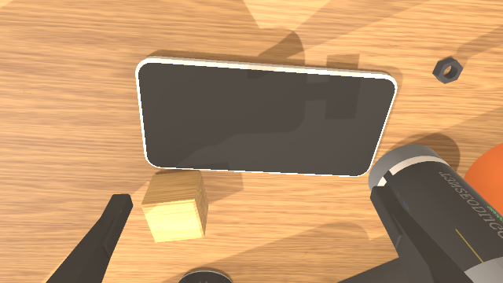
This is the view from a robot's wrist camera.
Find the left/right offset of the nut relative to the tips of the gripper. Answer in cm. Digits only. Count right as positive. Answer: 12.5
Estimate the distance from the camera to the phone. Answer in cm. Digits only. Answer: 19.1
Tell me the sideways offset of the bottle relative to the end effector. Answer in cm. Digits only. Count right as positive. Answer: 10.5
